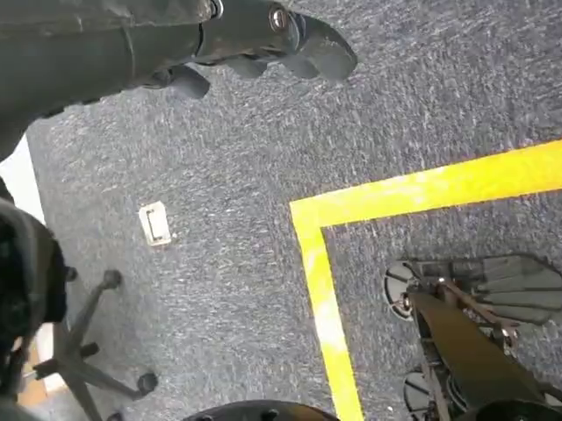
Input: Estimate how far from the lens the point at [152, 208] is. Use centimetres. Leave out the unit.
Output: 85.7
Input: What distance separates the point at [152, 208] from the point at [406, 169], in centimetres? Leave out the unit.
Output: 58.2
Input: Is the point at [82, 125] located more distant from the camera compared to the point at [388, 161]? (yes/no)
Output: yes
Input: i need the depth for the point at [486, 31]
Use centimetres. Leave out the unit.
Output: 43.6
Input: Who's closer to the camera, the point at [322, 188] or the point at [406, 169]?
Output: point at [406, 169]
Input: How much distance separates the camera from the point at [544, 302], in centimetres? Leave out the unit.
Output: 42.7
